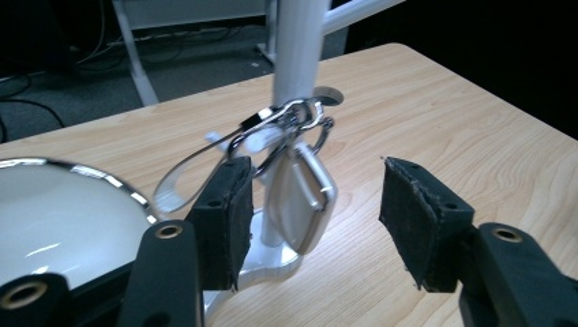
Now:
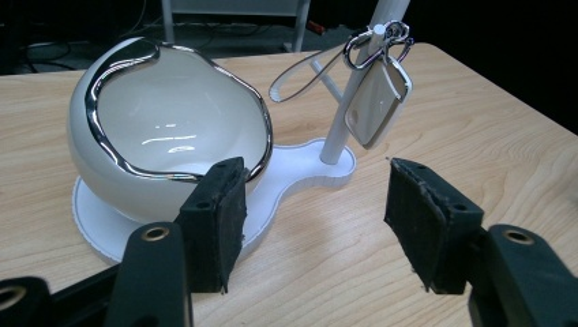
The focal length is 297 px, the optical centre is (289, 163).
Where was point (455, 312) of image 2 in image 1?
out of view
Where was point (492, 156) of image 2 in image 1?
[479, 187]
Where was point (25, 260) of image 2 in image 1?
out of view
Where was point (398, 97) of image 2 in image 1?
[319, 208]
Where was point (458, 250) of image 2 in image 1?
on the gripper
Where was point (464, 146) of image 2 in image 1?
[444, 179]
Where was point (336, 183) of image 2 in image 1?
[282, 272]
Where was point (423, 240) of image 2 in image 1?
on the gripper
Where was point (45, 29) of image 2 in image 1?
[0, 63]
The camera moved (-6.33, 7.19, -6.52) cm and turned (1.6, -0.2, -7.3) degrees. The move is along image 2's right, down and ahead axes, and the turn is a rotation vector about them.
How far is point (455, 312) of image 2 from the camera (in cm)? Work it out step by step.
Match in image 1: out of view, so can't triangulate
Estimated depth: about 23.5 cm
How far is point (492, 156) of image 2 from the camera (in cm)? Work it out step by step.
Match in image 1: (479, 187)
Lens distortion: small
With the camera's turn undone = (479, 187) rotated by (-1.6, 0.2, 7.3) degrees = (476, 220)
Shift in y = 220 - 156 = 64 px
Pixels from centre = 220 - 163 = 57 px
Depth = (focal length * move down - pixels from centre * move ahead) / shift = (297 * 7.19 - 57 * (-6.52)) / 64 = (2135.43 - (-371.64)) / 64 = 2507.07 / 64 = 39.2 cm
